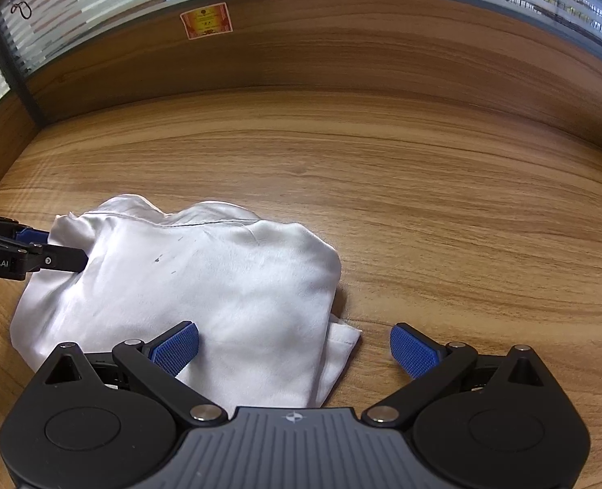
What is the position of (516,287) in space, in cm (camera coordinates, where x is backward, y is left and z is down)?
(-17.3, -15.3, 2.9)

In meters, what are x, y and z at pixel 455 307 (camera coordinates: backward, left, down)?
(-0.171, -0.098, 0.039)

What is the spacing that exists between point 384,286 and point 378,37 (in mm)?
278

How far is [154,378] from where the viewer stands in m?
0.07

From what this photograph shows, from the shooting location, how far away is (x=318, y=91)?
1.096ft

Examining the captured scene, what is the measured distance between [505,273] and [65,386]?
0.24 m

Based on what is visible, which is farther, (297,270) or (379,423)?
(297,270)

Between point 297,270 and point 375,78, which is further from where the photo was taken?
point 375,78

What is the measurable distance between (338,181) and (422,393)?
0.649 feet

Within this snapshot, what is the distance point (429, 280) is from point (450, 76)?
0.884 feet

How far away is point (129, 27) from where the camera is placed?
0.916 ft

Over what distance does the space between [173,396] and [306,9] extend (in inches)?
14.09

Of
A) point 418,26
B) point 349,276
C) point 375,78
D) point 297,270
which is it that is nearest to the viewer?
point 297,270

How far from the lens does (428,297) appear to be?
6.96 inches

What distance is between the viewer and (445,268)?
0.19 m

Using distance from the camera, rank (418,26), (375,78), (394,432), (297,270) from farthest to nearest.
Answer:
(375,78)
(418,26)
(297,270)
(394,432)

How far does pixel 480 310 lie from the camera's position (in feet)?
0.55

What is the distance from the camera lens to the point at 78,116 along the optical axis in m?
0.42

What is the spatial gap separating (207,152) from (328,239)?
16.0 centimetres

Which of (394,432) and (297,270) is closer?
(394,432)

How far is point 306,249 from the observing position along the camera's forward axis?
0.486 ft

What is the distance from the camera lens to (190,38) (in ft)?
0.99

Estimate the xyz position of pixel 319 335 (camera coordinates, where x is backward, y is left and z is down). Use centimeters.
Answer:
(-14.5, -0.9, 4.5)
